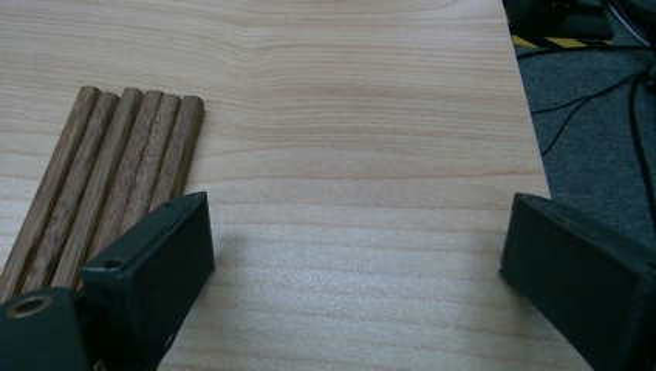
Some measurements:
Find the distance between the point at x=78, y=215 and the camera. 10.0cm
What is the direct line distance between the point at x=78, y=215 and the point at x=222, y=286? 4.9cm
Distance of the point at x=107, y=78 relative to the point at x=135, y=192? 6.4cm
How far apart are the point at x=469, y=167 and the point at x=260, y=20 in real space, point to point? 11.1cm
How much distance separates the camera from the point at x=135, y=192? 10.2cm
quick check: the point at x=107, y=78 or the point at x=222, y=286 closer to cam? the point at x=222, y=286
